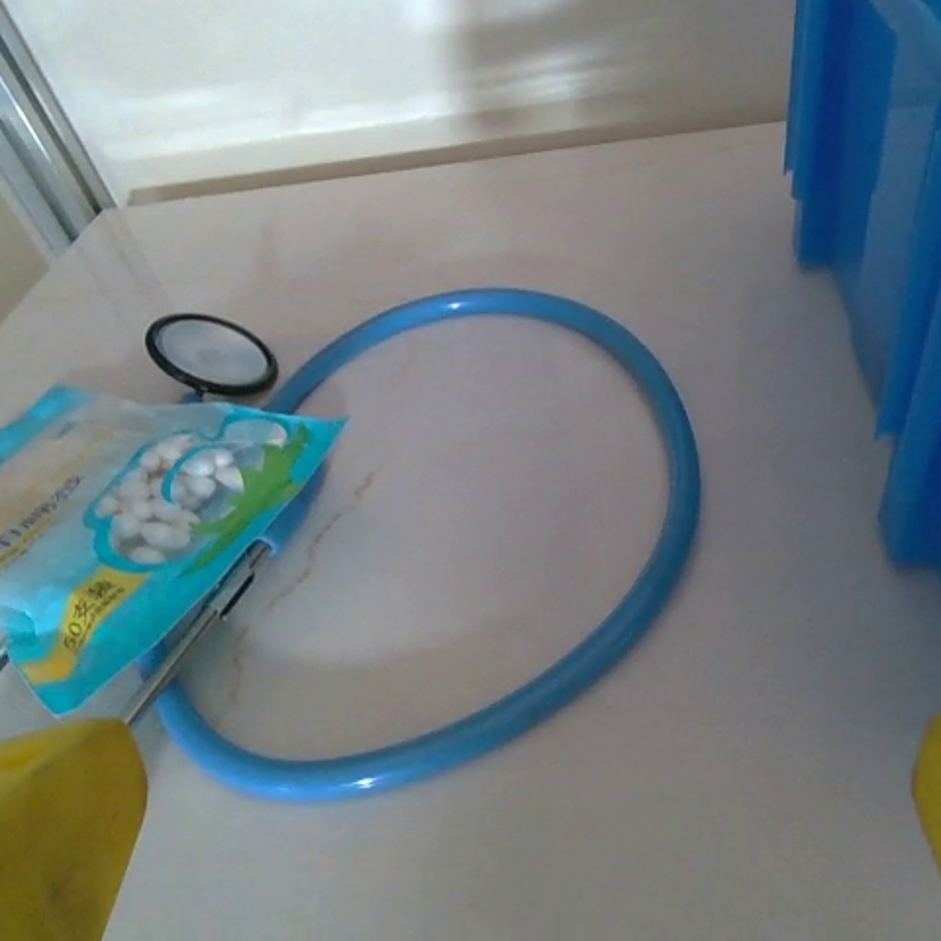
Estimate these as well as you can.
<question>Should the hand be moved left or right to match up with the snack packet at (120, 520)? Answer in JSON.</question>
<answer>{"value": "left"}</answer>
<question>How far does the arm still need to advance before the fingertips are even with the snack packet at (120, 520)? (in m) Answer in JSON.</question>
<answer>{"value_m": 0.100}</answer>
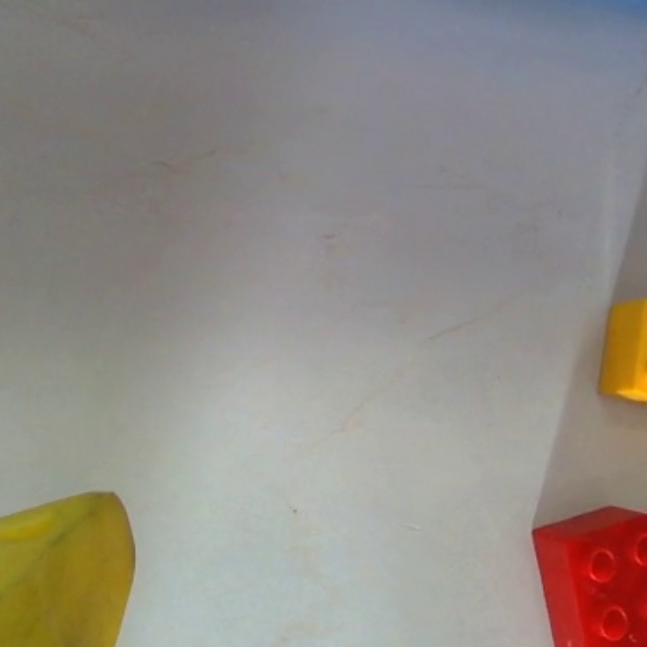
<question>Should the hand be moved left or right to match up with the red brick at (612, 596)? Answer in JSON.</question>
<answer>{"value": "right"}</answer>
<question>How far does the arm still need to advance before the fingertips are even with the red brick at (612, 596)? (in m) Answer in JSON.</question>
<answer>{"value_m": 0.070}</answer>
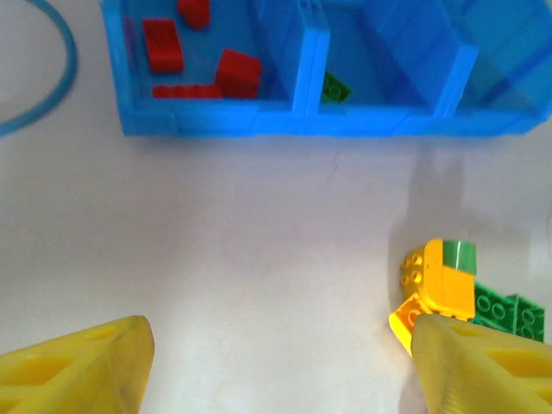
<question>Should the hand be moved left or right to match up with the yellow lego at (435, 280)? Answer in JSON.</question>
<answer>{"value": "right"}</answer>
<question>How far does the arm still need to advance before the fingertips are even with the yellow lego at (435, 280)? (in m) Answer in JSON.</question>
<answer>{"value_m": 0.168}</answer>
